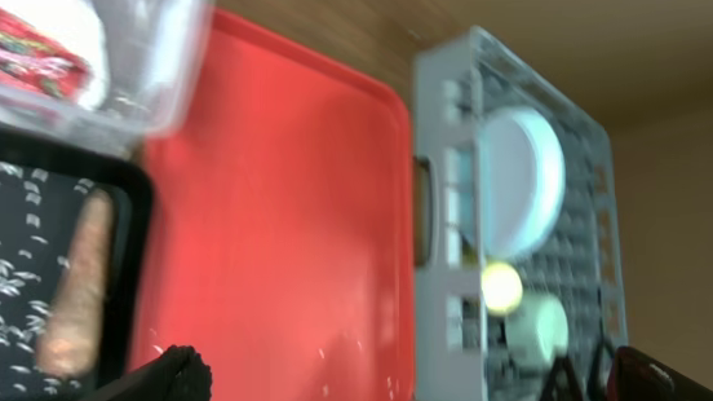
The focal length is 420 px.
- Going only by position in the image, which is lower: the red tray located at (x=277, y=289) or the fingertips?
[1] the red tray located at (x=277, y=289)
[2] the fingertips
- 2
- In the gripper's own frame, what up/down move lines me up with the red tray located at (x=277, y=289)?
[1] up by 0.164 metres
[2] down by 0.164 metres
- 2
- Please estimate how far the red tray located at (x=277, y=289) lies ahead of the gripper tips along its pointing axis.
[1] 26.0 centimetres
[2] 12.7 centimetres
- 1
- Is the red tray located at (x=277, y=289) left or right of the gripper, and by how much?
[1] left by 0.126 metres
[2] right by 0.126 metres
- 1
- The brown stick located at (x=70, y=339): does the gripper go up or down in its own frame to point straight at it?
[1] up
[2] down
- 2
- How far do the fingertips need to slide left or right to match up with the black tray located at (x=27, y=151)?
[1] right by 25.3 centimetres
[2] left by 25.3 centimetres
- 2
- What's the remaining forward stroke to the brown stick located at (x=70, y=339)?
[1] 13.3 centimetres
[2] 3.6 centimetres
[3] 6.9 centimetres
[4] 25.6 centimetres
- 1
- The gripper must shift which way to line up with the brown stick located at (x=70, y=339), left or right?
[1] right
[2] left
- 2
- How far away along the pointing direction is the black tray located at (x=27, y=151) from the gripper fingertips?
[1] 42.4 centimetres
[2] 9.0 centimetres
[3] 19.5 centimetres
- 3
